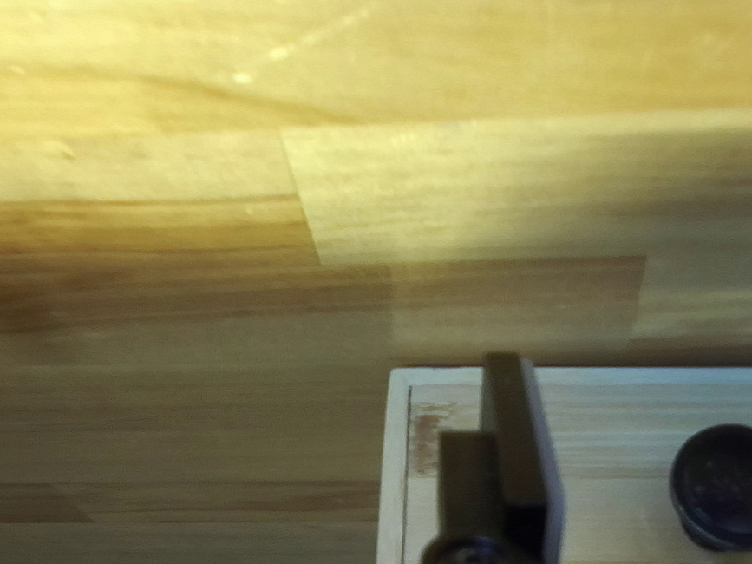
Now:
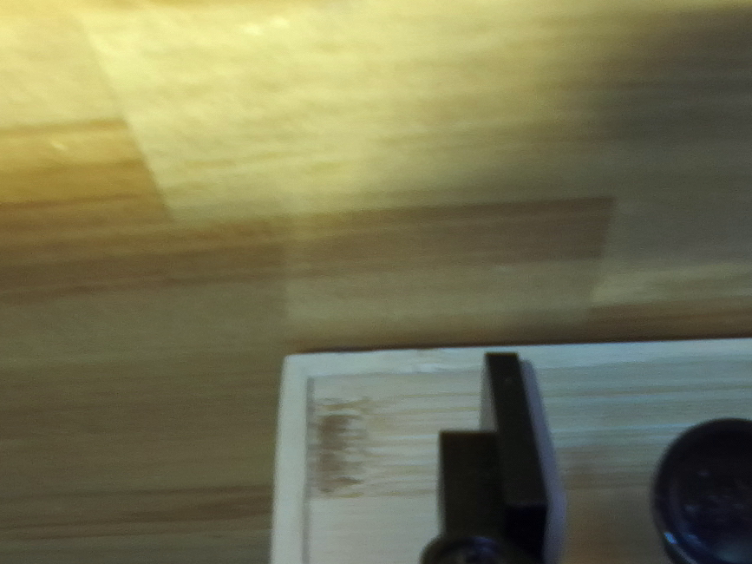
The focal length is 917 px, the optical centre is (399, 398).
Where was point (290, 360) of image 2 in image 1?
[394, 372]
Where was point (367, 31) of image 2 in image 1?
[470, 142]
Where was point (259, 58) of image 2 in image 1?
[395, 157]
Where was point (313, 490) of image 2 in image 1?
[411, 472]
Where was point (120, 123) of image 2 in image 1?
[295, 197]
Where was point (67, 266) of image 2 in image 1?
[236, 295]
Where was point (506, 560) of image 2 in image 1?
on the gripper
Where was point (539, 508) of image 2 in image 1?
on the gripper
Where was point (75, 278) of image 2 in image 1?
[240, 304]
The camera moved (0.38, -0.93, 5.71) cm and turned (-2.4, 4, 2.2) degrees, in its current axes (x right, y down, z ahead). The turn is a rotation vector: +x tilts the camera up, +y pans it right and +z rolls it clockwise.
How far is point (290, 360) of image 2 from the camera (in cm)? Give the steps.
Same point in image 1: (394, 372)
Lens distortion: small
Corrected for the turn = (394, 372) rotated by (2.4, -4, -2.2) degrees = (328, 335)
Disparity in x = 328 - 290 = 38 px
Pixels from centre = 328 - 399 = -71 px
Depth = (focal length * move right - pixels from centre * move ahead) / disparity = (917 * 0.38 - (-71) * 5.71) / 38 = (348.46 - (-405.41)) / 38 = 753.87 / 38 = 19.8 cm
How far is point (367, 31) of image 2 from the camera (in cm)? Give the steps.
Same point in image 1: (470, 142)
Lens distortion: small
Corrected for the turn = (470, 142) rotated by (2.4, -4, -2.2) degrees = (396, 99)
Disparity in y = 99 - 31 = 68 px
Pixels from centre = 99 - 398 = -299 px
Depth = (focal length * move down - pixels from centre * move ahead) / disparity = (917 * (-0.93) - (-299) * 5.71) / 68 = (-852.81 - (-1707.29)) / 68 = 854.48 / 68 = 12.6 cm
